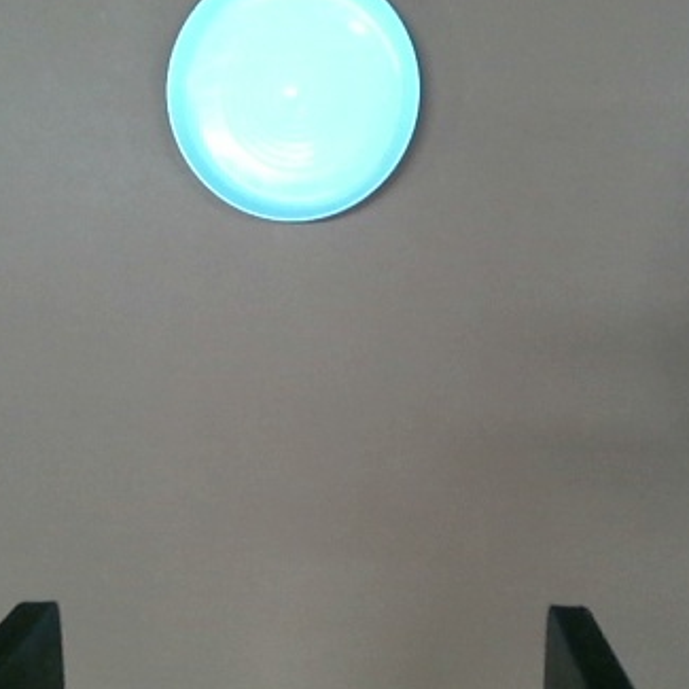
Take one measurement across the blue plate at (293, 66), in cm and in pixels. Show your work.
Physical size ≈ 18.4 cm
Edge pixels: (168, 91), (418, 91)
Size in the image = 418 - 168 = 250 px
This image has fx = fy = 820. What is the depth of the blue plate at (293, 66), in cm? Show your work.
Depth = focal length · physical size / size in the image = 820 · 18.4 / 250 = 60.4 cm
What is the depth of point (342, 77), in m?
0.600
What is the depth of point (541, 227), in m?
0.613
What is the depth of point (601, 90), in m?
0.596
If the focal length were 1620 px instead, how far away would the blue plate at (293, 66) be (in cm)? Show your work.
Depth = focal length · physical size / size in the image = 1620 · 18.4 / 250 = 119.2 cm
